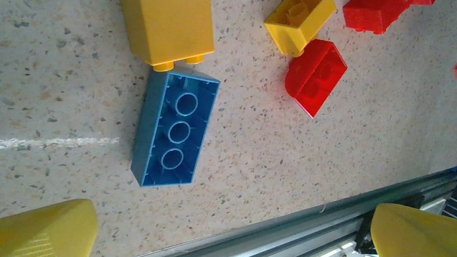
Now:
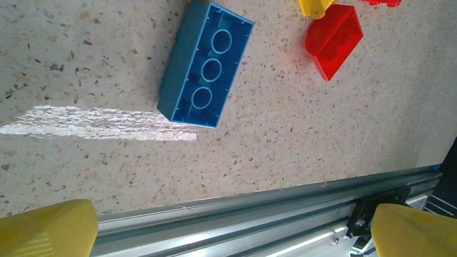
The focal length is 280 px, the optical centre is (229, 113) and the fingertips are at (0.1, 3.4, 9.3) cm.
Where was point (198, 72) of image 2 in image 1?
[166, 135]
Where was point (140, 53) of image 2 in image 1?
[108, 120]
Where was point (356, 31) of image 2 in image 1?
[340, 64]
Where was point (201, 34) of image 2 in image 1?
[162, 105]
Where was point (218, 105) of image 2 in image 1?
[192, 161]
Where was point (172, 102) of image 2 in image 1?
[141, 167]
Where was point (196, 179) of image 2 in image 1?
[182, 223]
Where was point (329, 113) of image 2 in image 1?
[322, 139]
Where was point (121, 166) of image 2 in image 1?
[102, 223]
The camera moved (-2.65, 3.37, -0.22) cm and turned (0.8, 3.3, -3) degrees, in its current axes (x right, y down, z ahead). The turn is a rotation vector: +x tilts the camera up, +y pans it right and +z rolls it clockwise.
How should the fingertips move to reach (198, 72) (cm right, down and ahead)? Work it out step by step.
Match in image 1: (166, 135)
Lens distortion: small
With the camera's turn undone = (166, 135) rotated by (-0.8, -3.3, 3) degrees = (148, 135)
Disparity in y = 135 - 72 = 63 px
Pixels from centre = 135 - 113 = 22 px
Depth = (focal length · move down - pixels from centre · move ahead) / disparity = (280 · 3.37 - 22 · (-0.22)) / 63 = (943.6 - (-4.84)) / 63 = 948.44 / 63 = 15.1 cm
Right of the camera = (x - centre x) · depth / focal length = (198 - 229) · 15.1 / 280 = -1.7 cm
Down from the camera = (y - centre y) · depth / focal length = (72 - 113) · 15.1 / 280 = -2.2 cm
From the fingertips = (right, down, depth) - fingertips = (-1.7, -2.2, 15.1) - (0.1, 3.4, 9.3) = (-1.8, -5.6, 5.8) cm
Would the fingertips close on that exact spot? no
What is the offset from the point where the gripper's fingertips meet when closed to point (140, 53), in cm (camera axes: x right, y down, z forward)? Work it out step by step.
Match in image 1: (108, 120)
Lens distortion: small
With the camera's turn undone = (108, 120) rotated by (-0.8, -3.3, 3) degrees = (88, 117)
Disparity in y = 117 - 53 = 64 px
Pixels from centre = 117 - 113 = 4 px
Depth = (focal length · move down - pixels from centre · move ahead) / disparity = (280 · 3.37 - 4 · (-0.22)) / 64 = (943.6 - (-0.88)) / 64 = 944.48 / 64 = 14.8 cm
Right of the camera = (x - centre x) · depth / focal length = (140 - 229) · 14.8 / 280 = -4.7 cm
Down from the camera = (y - centre y) · depth / focal length = (53 - 113) · 14.8 / 280 = -3.2 cm
From the fingertips = (right, down, depth) - fingertips = (-4.7, -3.2, 14.8) - (0.1, 3.4, 9.3) = (-4.8, -6.6, 5.5) cm
Would the fingertips close on that exact spot? no
